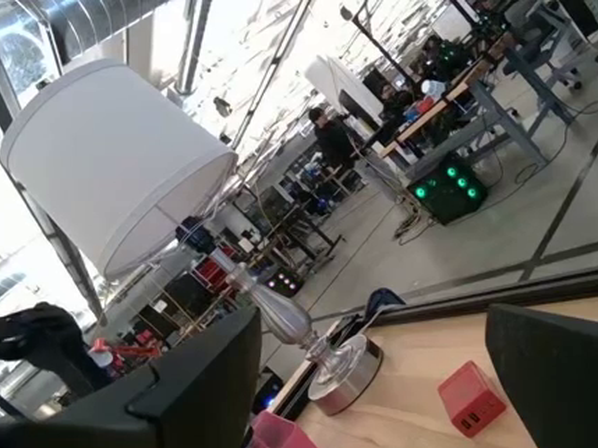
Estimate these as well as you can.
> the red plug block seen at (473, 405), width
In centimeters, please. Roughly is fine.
5 cm
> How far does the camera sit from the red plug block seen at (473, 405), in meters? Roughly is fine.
0.39 m
